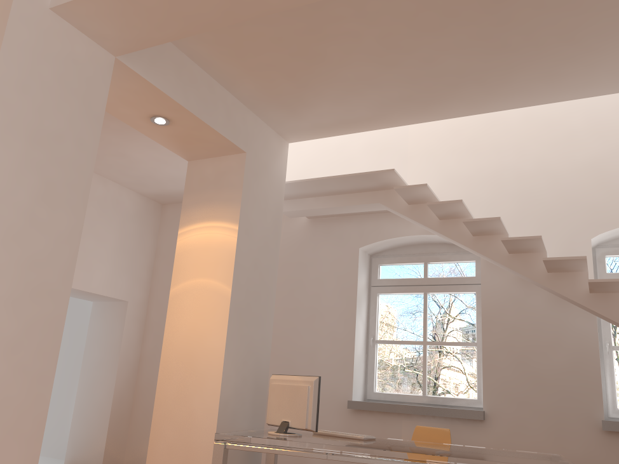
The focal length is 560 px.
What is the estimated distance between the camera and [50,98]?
3081mm

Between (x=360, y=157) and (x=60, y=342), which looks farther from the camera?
(x=360, y=157)

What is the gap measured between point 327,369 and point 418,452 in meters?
2.65

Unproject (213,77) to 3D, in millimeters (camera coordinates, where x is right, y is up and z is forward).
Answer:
(-762, 1227, 4447)

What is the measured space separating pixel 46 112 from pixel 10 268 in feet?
2.86

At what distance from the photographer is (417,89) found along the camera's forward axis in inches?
174

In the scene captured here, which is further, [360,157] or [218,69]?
[360,157]

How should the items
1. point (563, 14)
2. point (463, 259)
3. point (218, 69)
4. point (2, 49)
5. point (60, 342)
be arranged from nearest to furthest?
point (2, 49) → point (60, 342) → point (563, 14) → point (218, 69) → point (463, 259)

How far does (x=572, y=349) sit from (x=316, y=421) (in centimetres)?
256

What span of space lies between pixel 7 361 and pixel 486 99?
3774mm

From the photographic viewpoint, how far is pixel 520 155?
225 inches

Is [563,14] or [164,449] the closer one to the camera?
[563,14]

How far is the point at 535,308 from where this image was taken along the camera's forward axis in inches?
207

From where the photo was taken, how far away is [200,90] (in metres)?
4.31

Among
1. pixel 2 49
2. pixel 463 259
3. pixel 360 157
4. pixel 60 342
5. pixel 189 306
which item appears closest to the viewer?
pixel 2 49

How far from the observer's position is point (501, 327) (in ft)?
17.5

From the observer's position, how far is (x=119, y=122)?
534 cm

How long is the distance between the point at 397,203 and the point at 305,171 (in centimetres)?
173

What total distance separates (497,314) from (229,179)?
283cm

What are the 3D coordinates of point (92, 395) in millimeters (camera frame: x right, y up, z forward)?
(-2666, -2006, 6922)

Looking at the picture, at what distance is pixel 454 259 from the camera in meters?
6.07

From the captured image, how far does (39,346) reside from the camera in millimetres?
2927

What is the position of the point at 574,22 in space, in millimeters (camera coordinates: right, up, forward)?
(1662, 1314, 3530)
